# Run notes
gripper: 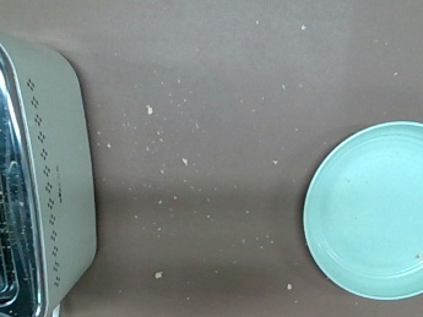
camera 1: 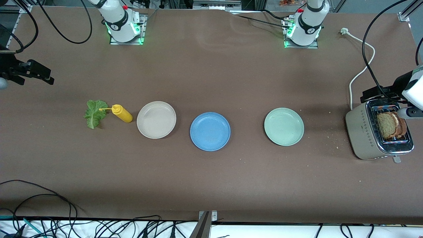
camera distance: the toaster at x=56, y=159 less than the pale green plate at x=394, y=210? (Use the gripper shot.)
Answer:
yes
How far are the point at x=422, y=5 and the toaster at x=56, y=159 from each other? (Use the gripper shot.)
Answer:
I'd say 15.5 in.
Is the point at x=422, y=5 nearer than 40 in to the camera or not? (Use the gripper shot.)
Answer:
yes
